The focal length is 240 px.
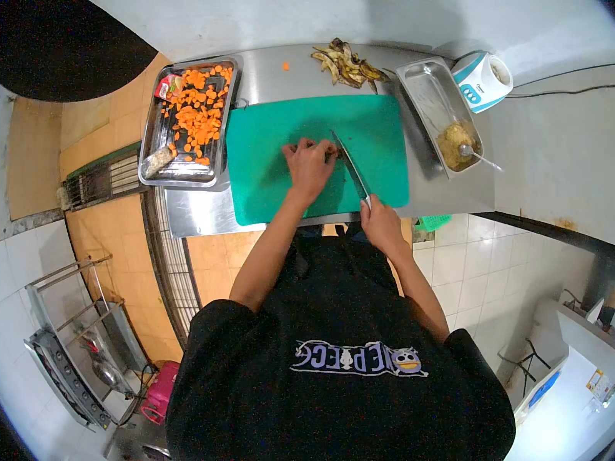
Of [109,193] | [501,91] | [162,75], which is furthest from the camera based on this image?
[109,193]

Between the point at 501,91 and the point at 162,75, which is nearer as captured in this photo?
the point at 501,91

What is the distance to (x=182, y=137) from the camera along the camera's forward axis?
537mm

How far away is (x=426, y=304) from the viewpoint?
408 mm

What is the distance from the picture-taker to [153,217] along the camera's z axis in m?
1.353

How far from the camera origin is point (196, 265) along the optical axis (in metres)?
1.380

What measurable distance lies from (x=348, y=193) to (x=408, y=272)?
242mm

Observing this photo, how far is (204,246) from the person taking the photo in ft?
4.446

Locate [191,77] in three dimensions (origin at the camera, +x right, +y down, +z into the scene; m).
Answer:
(-0.331, -0.423, 0.496)

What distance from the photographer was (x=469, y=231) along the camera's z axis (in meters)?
1.393

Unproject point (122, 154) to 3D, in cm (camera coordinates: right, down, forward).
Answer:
(-144.2, -58.4, 133.5)

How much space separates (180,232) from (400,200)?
1.959ft

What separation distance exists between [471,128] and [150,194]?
1729mm

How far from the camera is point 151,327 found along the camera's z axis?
1.425 metres

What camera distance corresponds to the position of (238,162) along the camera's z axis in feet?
1.825

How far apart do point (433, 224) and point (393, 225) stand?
0.949m

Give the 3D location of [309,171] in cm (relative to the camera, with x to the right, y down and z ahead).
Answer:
(0.4, -12.0, 47.0)

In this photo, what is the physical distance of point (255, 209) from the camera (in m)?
0.572

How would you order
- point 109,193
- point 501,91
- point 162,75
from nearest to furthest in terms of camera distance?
point 501,91
point 162,75
point 109,193

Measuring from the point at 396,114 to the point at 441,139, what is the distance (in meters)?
0.148

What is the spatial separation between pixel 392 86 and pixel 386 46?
123 mm

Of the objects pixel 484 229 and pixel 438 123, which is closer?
pixel 438 123
